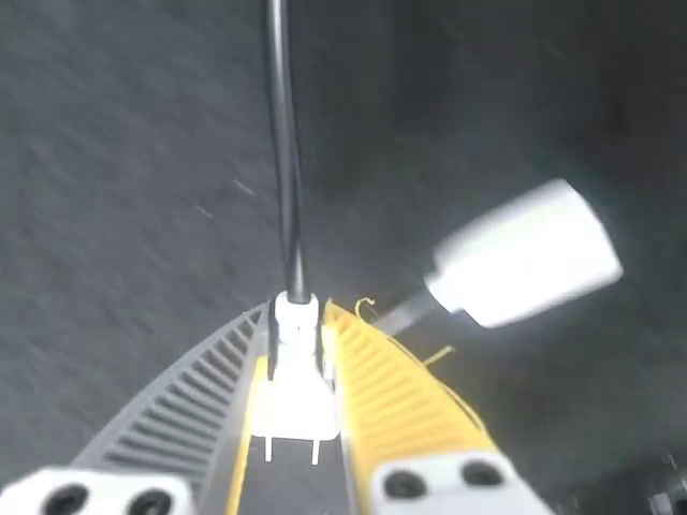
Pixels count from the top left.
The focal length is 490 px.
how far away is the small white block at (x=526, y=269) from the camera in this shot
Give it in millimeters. Depth: 155 millimeters.
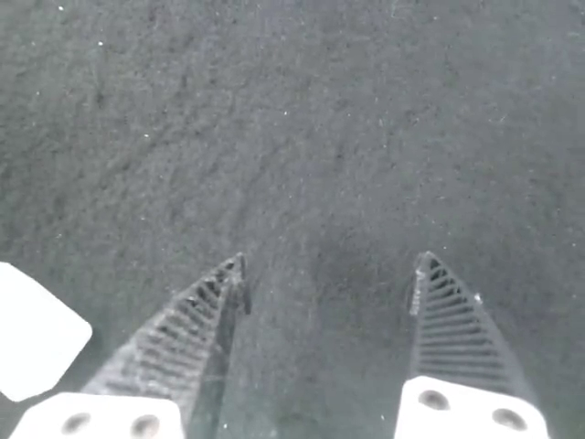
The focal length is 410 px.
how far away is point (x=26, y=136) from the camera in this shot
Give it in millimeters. Depth: 176 millimeters.
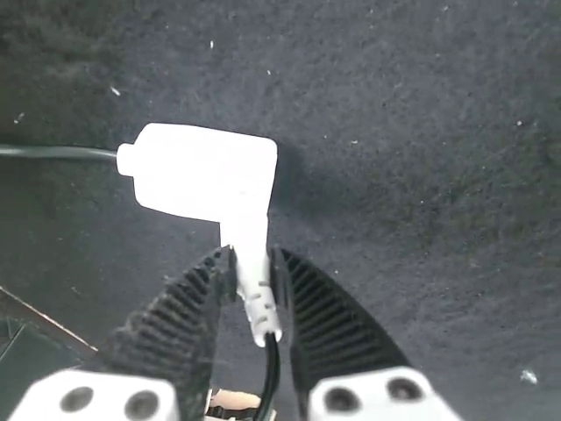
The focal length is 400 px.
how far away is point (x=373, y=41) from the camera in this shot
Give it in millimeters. Depth: 123 millimeters.
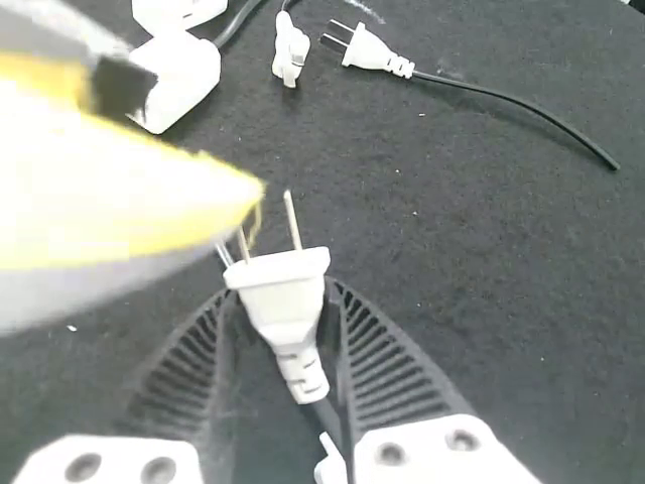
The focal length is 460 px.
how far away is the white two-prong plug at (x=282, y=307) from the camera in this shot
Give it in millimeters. Depth: 115 millimeters.
